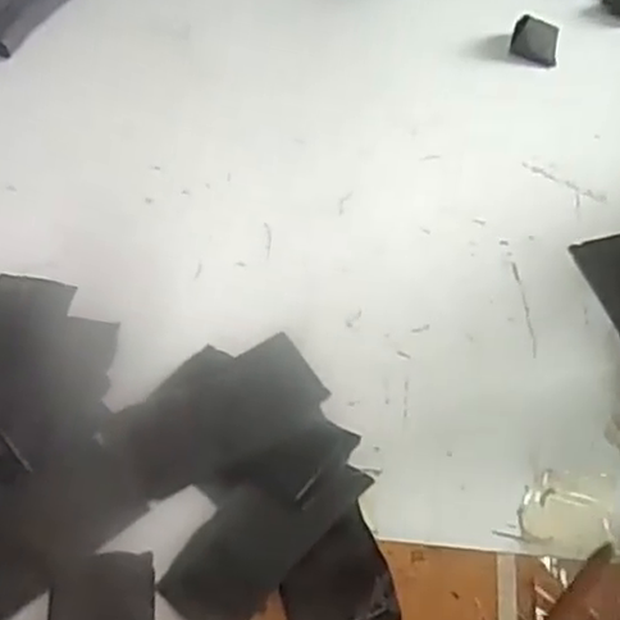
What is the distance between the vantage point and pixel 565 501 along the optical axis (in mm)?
450

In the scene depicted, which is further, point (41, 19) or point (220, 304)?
point (41, 19)

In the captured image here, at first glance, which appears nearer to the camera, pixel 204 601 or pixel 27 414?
pixel 204 601

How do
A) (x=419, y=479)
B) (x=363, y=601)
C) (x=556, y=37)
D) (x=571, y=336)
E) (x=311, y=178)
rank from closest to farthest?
1. (x=363, y=601)
2. (x=419, y=479)
3. (x=571, y=336)
4. (x=311, y=178)
5. (x=556, y=37)

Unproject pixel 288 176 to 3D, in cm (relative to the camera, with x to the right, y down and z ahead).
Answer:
(-1.5, -9.6, 59.3)

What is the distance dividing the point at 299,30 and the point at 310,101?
8.3 cm

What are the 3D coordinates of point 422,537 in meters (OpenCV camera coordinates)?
(0.060, 0.121, 0.437)

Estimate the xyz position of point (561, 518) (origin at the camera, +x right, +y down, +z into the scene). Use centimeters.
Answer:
(13.7, 11.3, 44.6)

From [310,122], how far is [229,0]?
160 mm

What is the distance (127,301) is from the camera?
20.65 inches

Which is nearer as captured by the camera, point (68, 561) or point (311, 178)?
point (68, 561)

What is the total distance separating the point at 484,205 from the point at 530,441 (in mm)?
182

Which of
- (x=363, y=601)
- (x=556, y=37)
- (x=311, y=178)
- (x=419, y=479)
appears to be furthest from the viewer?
(x=556, y=37)

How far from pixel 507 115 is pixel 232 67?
220mm

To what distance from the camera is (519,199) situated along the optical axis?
0.58 meters

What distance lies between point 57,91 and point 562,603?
0.51 m

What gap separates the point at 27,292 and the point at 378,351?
0.23m

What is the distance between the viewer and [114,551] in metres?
0.43

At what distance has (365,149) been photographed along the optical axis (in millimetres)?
606

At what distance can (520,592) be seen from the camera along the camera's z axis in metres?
0.41

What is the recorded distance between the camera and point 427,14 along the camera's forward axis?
690 millimetres

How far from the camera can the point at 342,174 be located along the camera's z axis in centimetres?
59.3

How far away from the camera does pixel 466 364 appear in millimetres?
502
